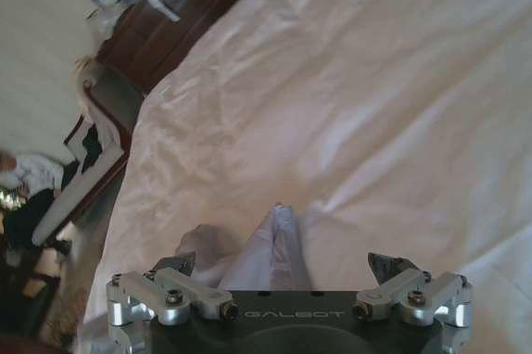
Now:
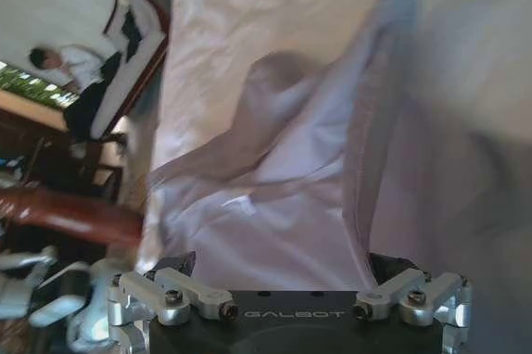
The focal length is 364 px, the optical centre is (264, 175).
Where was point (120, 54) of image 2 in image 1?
[77, 162]
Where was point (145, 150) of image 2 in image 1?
[87, 264]
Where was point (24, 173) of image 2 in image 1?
out of view
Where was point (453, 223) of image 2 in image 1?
out of view
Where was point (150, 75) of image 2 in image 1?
[104, 186]
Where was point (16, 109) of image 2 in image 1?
out of view
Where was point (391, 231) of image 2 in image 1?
out of view
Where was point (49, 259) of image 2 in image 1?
out of view
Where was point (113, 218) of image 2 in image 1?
out of view
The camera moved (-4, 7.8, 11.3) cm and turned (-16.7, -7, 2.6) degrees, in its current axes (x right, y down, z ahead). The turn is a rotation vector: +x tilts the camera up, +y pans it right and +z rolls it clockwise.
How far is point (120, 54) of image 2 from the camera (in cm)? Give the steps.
In image 1: (77, 162)
Lens distortion: small
With the camera's turn undone = (77, 162) rotated by (16.7, 7, -2.6) degrees = (120, 63)
Parallax in y = 63 - 54 = 9 px, too small to triangulate
Depth by eye ≈ 375.2 cm
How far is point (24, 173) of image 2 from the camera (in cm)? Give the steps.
In image 1: out of view, so can't triangulate
Depth by eye ≈ 312.7 cm
